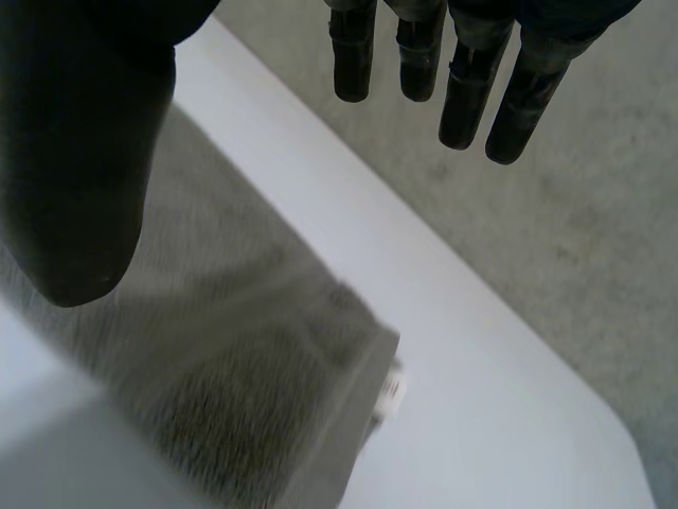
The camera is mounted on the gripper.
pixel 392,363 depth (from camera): 17.0 inches.
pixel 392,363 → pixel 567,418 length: 11.2 inches.
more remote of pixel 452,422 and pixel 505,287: Pixel 505,287.
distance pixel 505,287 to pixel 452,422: 10.2 inches.
